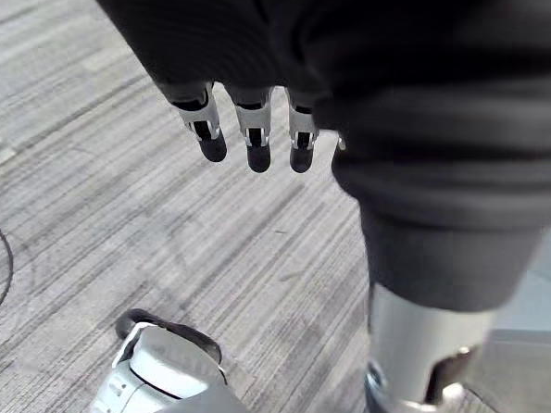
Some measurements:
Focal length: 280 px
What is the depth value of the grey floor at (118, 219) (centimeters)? Approximately 56.0 centimeters
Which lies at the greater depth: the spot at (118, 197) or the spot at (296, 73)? The spot at (118, 197)
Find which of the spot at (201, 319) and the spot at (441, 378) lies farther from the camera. The spot at (201, 319)
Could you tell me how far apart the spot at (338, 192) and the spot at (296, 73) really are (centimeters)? Approximately 66.3 centimeters
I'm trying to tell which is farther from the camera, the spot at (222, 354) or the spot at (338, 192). The spot at (338, 192)
